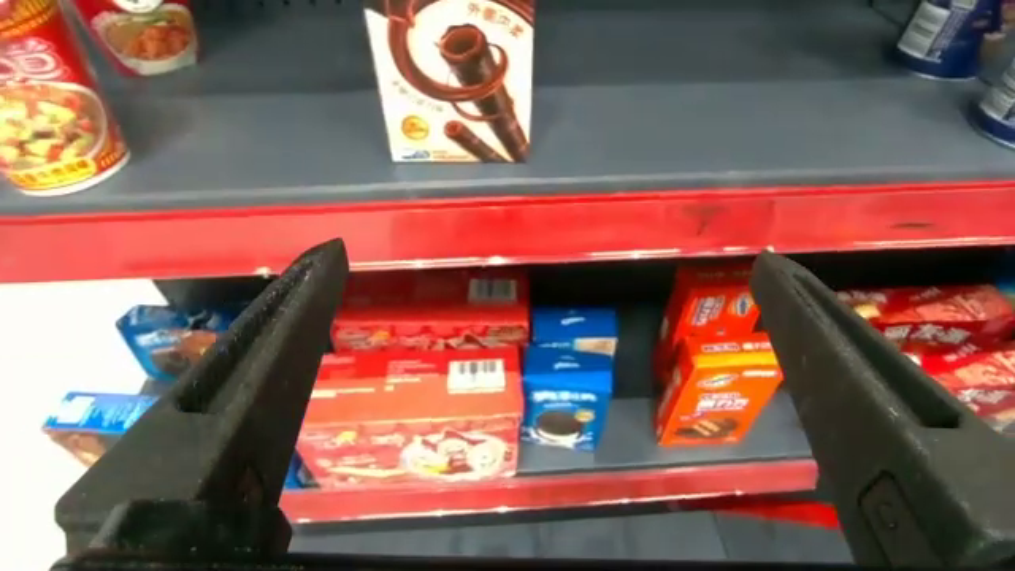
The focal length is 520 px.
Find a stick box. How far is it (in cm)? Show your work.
Location: (452, 80)
Endpoints: (378, 81), (532, 81)
Size in the image = 532 - 378 = 154 px
True size ≈ 8.5 cm
Distance from the camera = focal length × true size / size in the image = 520 × 8.5 / 154 = 28.7 cm
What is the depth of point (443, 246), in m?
0.292
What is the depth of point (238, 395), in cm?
8.0
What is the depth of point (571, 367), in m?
0.558
